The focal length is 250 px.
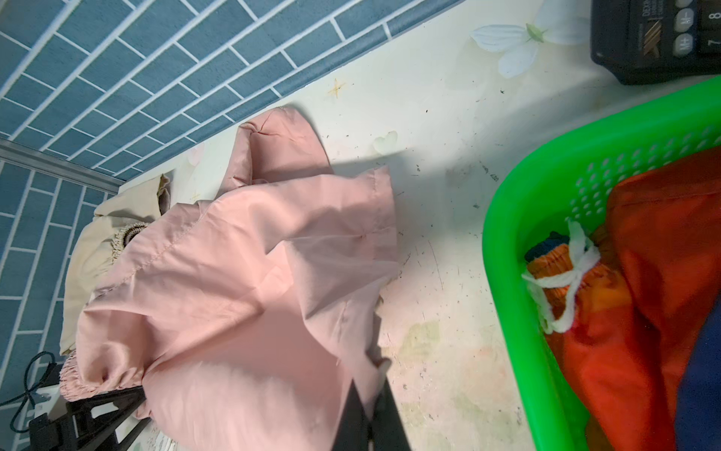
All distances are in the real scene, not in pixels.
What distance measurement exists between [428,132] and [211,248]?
280 mm

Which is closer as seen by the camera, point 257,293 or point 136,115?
point 257,293

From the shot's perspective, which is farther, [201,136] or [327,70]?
[201,136]

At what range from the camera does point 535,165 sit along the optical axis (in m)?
0.133

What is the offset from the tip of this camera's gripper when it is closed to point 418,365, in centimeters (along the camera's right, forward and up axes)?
(5.2, 15.1, -6.8)

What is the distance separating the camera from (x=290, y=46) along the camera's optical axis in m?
0.386

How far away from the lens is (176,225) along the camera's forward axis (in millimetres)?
291

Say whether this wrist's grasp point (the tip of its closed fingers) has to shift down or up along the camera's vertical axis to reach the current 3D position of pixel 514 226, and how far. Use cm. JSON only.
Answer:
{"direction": "up", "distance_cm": 5.4}

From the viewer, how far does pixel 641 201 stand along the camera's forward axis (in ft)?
0.458

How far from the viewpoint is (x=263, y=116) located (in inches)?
15.83

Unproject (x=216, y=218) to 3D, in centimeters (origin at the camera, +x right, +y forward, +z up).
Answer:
(-17.2, 28.9, 1.6)

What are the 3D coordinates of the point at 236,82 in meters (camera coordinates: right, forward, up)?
(-0.222, 0.434, 0.243)

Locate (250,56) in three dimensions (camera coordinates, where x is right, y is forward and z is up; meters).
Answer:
(-0.181, 0.396, 0.259)

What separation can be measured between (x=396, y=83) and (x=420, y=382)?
332 mm

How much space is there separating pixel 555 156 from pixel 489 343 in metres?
0.158

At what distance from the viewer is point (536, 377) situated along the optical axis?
4.23 inches

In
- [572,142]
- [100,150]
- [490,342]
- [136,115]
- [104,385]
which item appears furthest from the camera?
[100,150]

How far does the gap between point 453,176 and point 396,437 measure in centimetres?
25.0

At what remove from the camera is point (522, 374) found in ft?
0.359

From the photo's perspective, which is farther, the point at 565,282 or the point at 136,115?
the point at 136,115

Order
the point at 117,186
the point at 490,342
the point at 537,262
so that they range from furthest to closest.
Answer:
the point at 117,186
the point at 490,342
the point at 537,262

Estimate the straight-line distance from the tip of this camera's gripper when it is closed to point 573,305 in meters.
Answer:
0.125

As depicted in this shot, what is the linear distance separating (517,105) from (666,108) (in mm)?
158

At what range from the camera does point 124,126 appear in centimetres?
50.4

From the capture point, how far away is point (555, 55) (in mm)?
257

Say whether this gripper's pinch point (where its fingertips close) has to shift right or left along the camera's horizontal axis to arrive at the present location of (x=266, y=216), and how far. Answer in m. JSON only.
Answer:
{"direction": "left", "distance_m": 0.111}

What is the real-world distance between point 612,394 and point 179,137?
72.3 cm
